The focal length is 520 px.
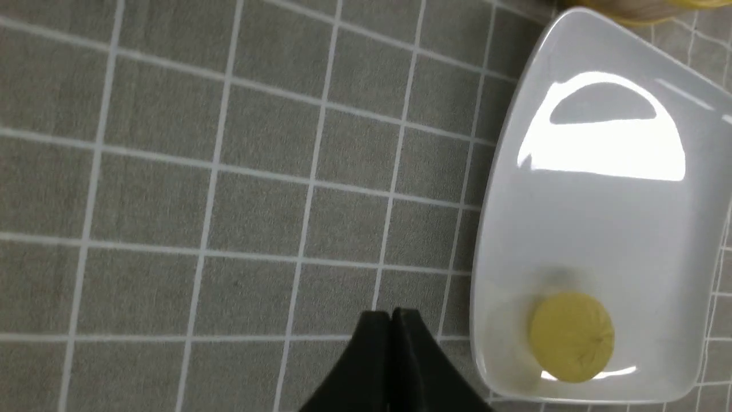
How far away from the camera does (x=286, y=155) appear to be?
254mm

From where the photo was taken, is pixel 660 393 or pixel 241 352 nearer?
pixel 241 352

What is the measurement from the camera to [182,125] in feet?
0.755

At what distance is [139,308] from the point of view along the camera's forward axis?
0.229 m

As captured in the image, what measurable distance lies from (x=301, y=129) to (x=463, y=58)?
0.108 m

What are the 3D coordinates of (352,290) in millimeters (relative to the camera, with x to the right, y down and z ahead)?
(-9, 42, 278)

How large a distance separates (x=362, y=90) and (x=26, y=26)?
0.483 feet

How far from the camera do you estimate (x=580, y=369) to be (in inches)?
12.12

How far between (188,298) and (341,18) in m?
0.156

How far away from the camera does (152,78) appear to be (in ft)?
0.730

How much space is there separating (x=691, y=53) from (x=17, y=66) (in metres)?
0.446

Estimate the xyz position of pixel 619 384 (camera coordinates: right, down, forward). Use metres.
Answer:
(0.182, 0.125, 0.376)

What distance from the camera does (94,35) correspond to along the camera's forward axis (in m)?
0.211

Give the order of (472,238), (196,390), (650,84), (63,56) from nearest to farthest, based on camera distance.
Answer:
1. (63,56)
2. (196,390)
3. (472,238)
4. (650,84)

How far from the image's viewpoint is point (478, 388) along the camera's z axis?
32.2 cm

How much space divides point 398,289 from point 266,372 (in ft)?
0.275

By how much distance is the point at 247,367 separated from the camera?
0.834ft

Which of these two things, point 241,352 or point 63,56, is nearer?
point 63,56

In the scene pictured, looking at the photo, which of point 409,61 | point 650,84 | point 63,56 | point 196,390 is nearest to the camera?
point 63,56

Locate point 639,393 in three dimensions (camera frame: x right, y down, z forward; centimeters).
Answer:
(19.8, 13.3, 38.1)

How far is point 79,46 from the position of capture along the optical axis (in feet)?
0.685

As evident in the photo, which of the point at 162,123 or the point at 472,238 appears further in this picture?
the point at 472,238

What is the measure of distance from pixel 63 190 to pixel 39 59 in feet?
0.170
